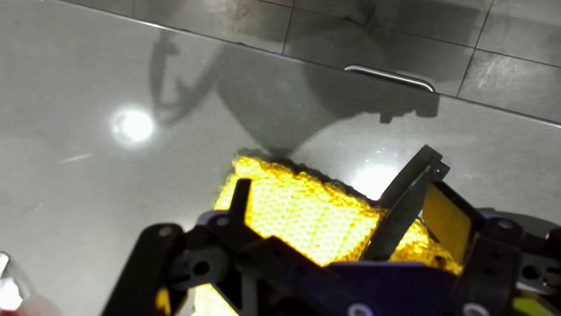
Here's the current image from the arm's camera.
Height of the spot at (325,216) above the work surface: 0.02 m.
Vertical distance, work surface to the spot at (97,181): 0.00 m.
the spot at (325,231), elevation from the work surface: 0.02 m.
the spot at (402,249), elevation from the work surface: 0.03 m.
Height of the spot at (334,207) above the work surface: 0.02 m.
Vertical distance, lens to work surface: 0.26 m.
